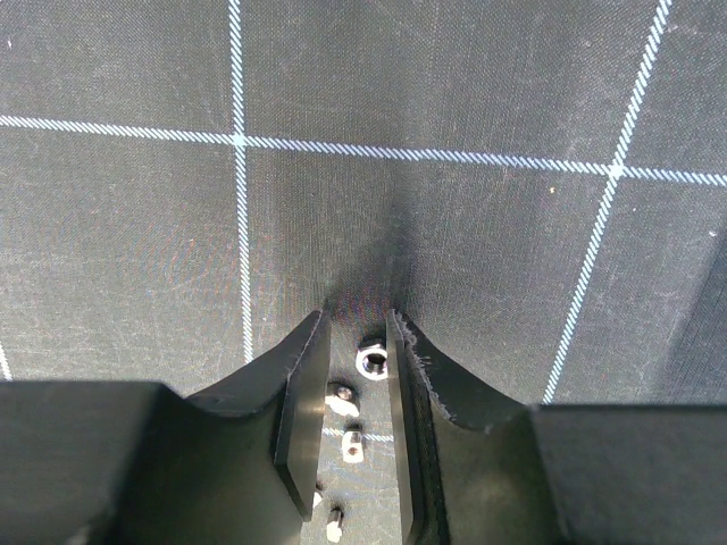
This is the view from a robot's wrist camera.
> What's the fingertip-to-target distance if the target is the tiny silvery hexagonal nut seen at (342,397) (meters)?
It measures 0.030 meters.
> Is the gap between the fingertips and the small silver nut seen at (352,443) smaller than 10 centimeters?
Yes.
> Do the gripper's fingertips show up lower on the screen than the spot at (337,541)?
No.
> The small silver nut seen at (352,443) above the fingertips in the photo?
No.
